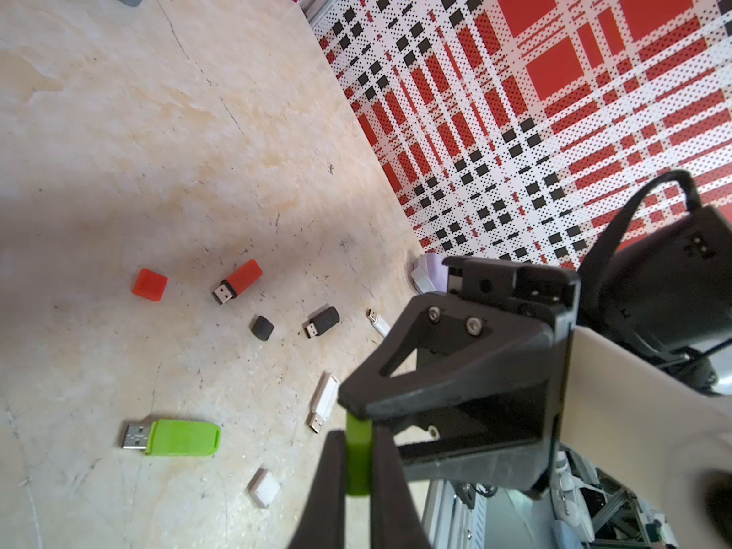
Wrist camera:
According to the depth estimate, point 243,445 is 23.0 cm from the camera.
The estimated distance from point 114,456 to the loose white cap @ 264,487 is 10.1 cm.
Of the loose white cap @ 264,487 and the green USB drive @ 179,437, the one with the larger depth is the loose white cap.
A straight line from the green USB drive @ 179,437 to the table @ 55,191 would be 16.5 cm long.
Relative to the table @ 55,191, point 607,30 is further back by 32.8 cm.
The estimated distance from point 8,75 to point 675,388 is 36.8 cm.
